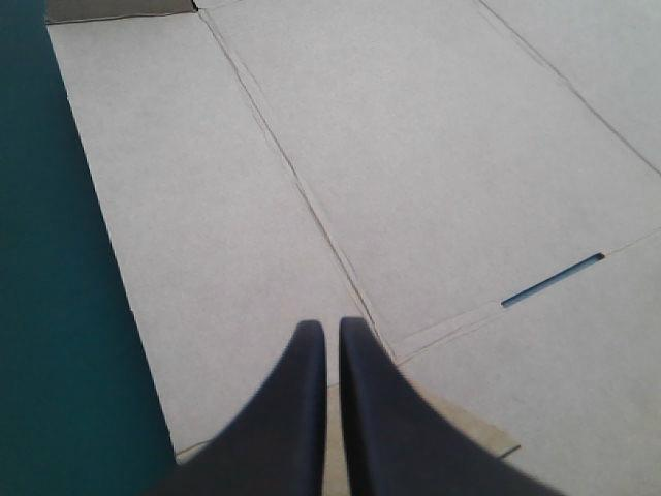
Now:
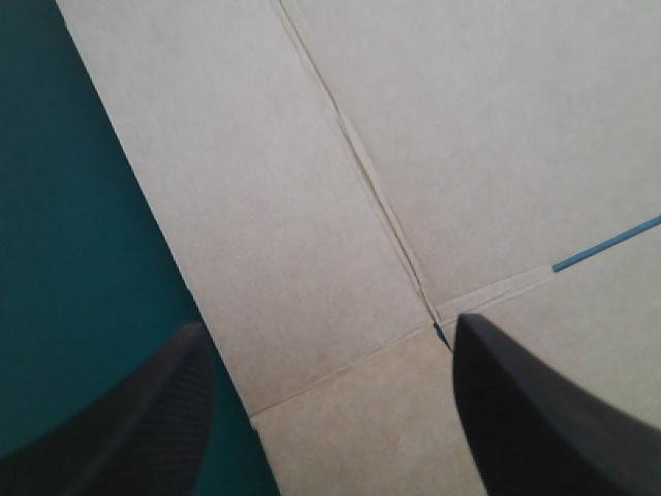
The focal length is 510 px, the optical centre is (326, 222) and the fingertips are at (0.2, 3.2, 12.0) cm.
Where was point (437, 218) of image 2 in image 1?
[388, 262]
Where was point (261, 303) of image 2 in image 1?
[207, 330]
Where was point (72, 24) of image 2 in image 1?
[73, 96]
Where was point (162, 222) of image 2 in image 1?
[118, 248]
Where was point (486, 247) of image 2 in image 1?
[436, 286]
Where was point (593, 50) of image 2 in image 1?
[508, 132]
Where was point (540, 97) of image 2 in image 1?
[470, 166]
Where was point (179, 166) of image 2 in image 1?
[144, 204]
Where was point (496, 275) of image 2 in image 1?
[448, 312]
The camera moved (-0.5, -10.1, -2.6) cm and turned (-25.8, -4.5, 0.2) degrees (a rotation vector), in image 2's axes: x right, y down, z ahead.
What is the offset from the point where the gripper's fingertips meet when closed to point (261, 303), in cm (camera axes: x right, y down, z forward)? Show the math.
Match in image 1: (207, 330)
Lens distortion: small
Without the rotation = (207, 330) rotated by (25.8, 4.5, -0.2) degrees = (248, 97)
Disparity in y = 97 - 303 = -206 px
Pixels from centre = 97 - 222 = -125 px
Depth = (focal length * move down - pixels from centre * move ahead) / disparity = (510 * (-10.1) - (-125) * (-2.6)) / (-206) = (-5151 - 325) / (-206) = -5476 / (-206) = 26.6 cm
Right of the camera = (x - centre x) * depth / focal length = (261 - 326) * 26.6 / 510 = -3.4 cm
Down from the camera = (y - centre y) * depth / focal length = (303 - 222) * 26.6 / 510 = 4.2 cm
Offset = (right, down, depth) - fingertips = (-3.4, 4.2, 26.6) - (0.2, 3.2, 12.0) = (-3.6, 1.0, 14.6) cm
Between the fingers? no
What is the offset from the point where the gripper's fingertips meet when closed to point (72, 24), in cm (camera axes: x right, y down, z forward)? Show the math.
Match in image 1: (73, 96)
Lens distortion: small
Without the rotation = (73, 96) rotated by (25.8, 4.5, -0.2) degrees = (64, -187)
Disparity in y = -187 - 24 = -211 px
Pixels from centre = -187 - 222 = -409 px
Depth = (focal length * move down - pixels from centre * move ahead) / disparity = (510 * (-10.1) - (-409) * (-2.6)) / (-211) = (-5151 - 1063.4) / (-211) = -6214.4 / (-211) = 29.5 cm
Right of the camera: about -14.4 cm
Down from the camera: about -11.3 cm
Offset = (right, down, depth) - fingertips = (-14.4, -11.3, 29.5) - (0.2, 3.2, 12.0) = (-14.6, -14.5, 17.5) cm
Between the fingers? no
